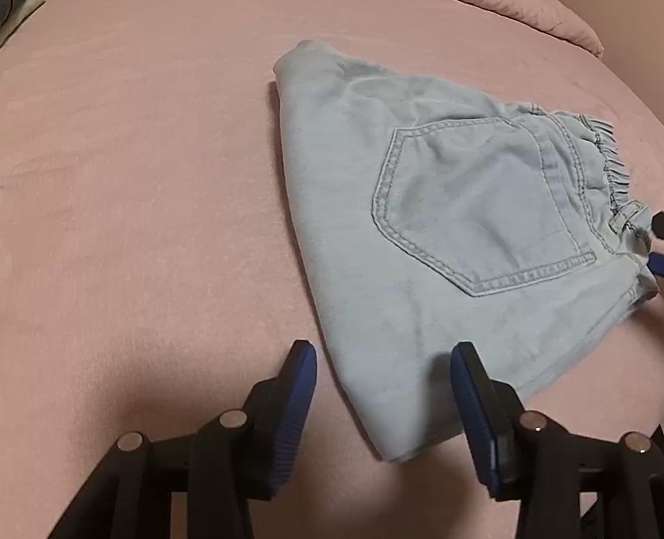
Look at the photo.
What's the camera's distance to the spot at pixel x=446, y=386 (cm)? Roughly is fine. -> It's 12 cm away.
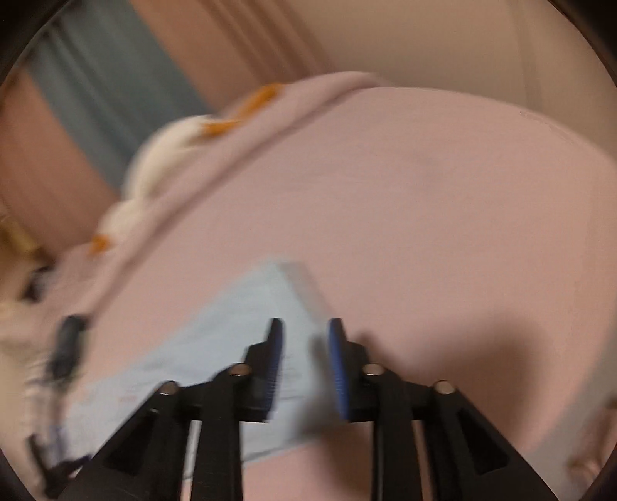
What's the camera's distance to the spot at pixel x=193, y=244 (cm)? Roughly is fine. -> It's 34 cm away.
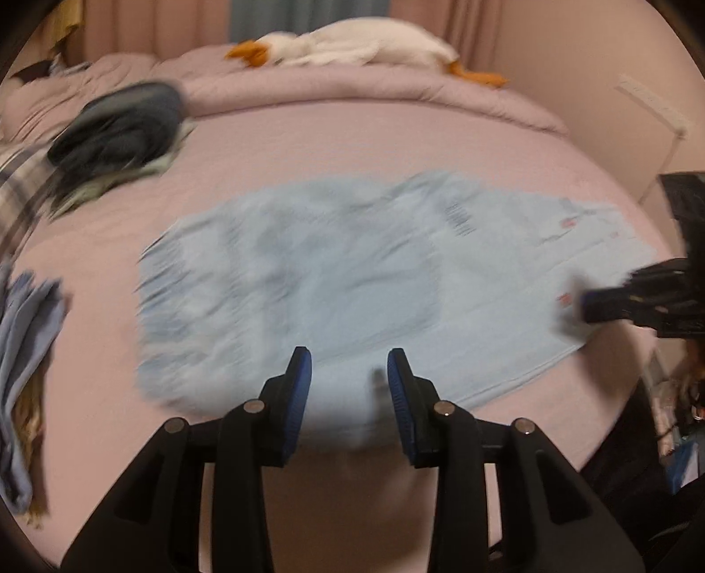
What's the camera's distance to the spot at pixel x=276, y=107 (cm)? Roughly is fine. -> It's 39 cm away.
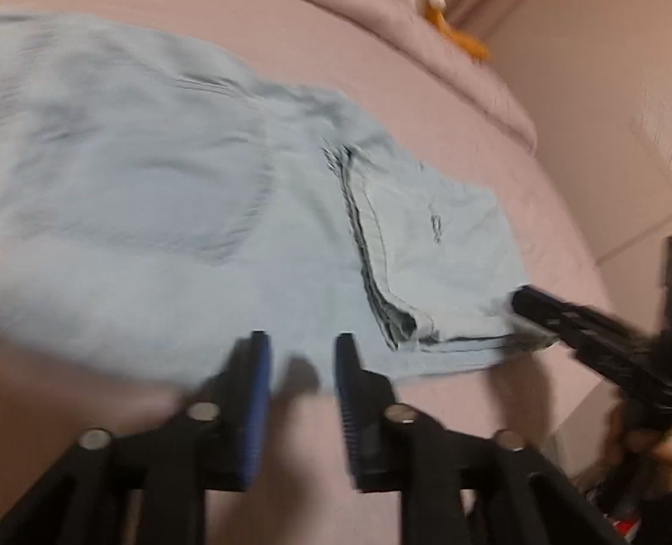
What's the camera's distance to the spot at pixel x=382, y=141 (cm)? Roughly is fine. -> It's 26 cm away.
